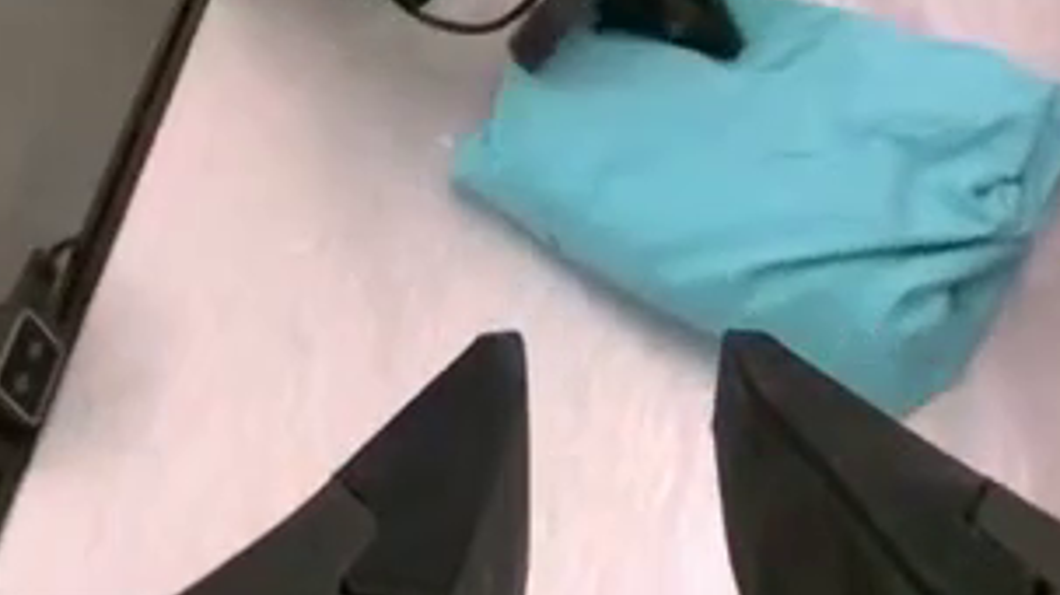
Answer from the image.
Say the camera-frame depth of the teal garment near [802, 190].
52.2 cm

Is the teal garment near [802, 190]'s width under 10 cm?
nope

